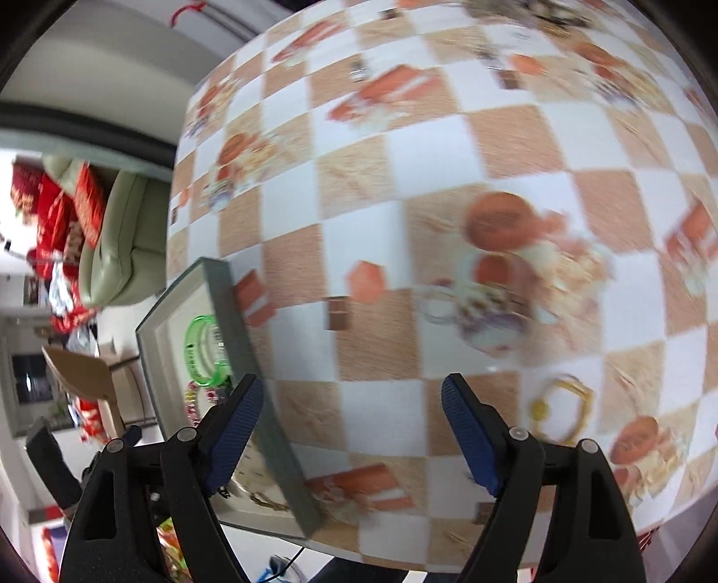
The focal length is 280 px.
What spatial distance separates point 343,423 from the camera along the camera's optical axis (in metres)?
0.209

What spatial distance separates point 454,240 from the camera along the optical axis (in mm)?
173

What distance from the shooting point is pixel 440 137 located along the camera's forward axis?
0.173 meters

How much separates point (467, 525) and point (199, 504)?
0.220 metres

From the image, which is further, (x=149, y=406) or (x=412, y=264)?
(x=149, y=406)

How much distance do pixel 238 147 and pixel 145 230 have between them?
81.9 centimetres

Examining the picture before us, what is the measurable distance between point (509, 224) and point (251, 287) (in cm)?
22.4

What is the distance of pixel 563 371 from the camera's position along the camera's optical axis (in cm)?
13.9

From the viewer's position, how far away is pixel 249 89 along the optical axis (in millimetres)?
267

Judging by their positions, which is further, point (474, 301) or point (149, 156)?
point (149, 156)

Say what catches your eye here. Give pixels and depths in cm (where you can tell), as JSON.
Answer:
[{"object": "yellow bracelet", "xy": [561, 408]}, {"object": "tray", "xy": [244, 354], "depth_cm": 23.9}]

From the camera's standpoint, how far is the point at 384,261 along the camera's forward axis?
19.5cm

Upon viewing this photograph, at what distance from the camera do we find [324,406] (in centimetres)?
21.7

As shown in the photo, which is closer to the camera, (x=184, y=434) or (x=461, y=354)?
(x=184, y=434)

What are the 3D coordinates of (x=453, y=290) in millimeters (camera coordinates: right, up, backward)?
(66, 10, -174)

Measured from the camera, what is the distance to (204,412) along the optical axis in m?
0.282

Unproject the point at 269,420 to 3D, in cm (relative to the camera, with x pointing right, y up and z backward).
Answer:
(-7.5, -10.4, -23.0)

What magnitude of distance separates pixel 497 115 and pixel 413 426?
244 millimetres
